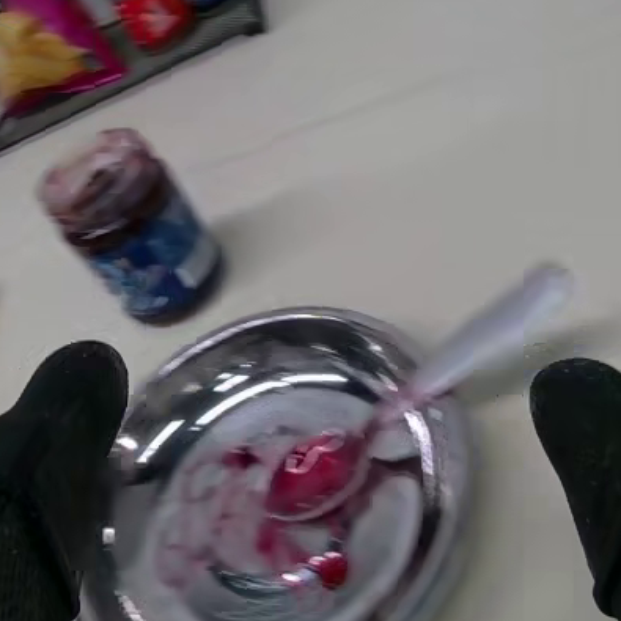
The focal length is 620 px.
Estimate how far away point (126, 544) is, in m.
0.218
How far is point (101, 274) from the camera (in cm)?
28.3
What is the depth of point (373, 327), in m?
0.219
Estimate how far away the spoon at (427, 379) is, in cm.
22.1
